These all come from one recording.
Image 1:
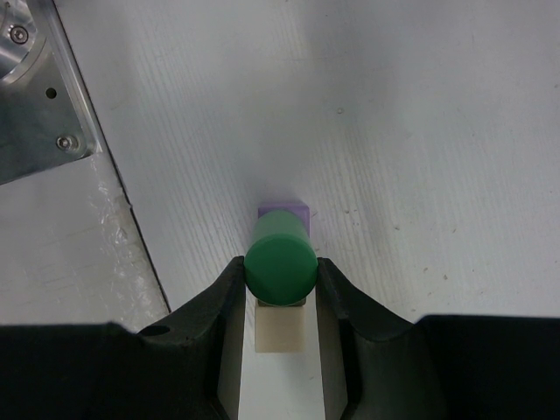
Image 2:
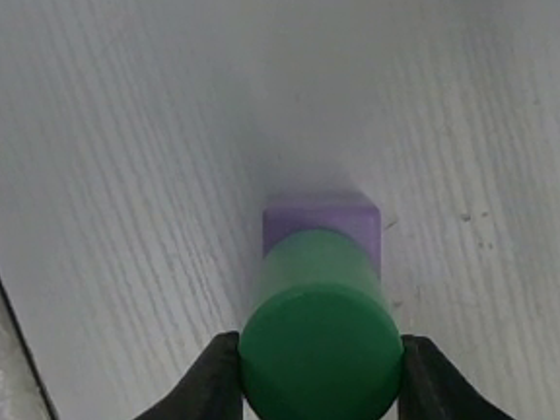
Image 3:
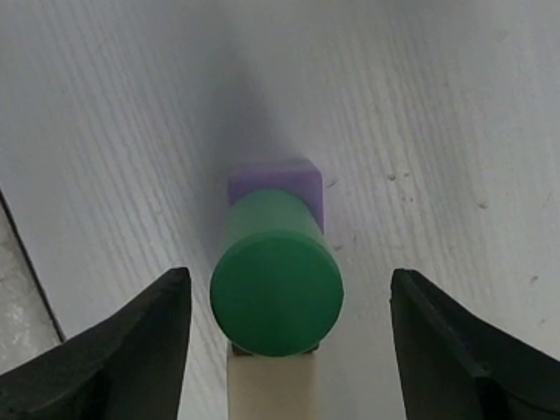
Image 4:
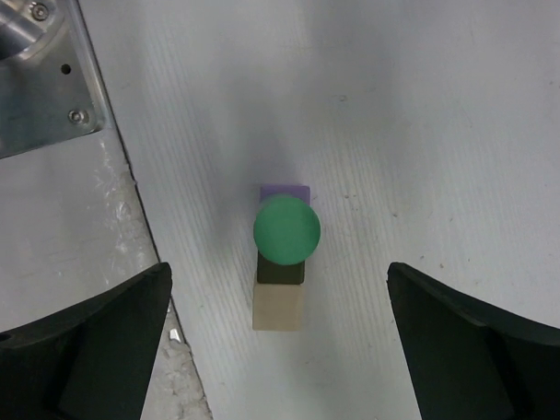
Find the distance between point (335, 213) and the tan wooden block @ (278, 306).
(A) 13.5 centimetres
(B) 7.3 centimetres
B
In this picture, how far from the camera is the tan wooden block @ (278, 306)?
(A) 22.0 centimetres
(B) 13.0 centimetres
A
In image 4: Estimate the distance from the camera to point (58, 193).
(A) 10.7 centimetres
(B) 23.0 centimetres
B
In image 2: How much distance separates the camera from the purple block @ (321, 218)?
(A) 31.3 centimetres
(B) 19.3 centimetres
B
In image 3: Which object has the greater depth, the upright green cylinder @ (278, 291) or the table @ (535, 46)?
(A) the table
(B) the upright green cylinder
A
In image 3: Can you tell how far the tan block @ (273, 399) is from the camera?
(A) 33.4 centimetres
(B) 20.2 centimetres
B
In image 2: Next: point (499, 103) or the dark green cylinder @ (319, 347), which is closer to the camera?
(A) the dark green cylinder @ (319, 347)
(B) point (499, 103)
A
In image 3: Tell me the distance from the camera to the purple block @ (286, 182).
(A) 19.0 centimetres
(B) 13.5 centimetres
A
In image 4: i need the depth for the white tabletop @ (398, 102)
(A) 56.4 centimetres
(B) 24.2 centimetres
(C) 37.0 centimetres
B
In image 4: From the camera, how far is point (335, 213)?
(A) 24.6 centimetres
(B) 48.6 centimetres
A
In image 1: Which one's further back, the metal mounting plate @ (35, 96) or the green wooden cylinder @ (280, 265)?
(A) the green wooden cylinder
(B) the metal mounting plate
B
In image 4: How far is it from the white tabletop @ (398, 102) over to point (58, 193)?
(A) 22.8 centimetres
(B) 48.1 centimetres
A
